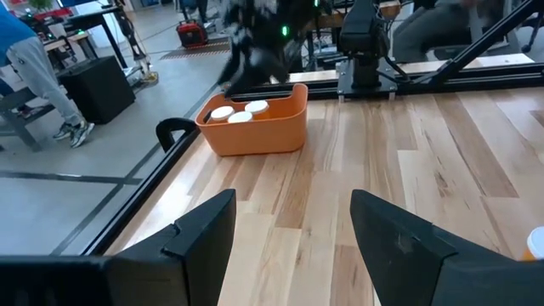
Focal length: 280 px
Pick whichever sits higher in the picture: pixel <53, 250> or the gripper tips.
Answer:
the gripper tips
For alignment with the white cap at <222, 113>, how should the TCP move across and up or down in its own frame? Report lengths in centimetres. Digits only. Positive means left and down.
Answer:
11.0, 4.8
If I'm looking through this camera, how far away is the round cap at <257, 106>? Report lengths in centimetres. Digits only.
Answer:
53.2
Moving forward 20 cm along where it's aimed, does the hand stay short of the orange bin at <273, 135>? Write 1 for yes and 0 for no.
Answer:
1
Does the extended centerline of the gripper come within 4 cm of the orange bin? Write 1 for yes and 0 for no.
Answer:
0
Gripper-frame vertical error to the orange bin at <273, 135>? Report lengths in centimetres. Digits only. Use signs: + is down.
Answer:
7.3
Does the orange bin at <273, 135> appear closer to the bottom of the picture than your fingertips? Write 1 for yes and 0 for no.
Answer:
0
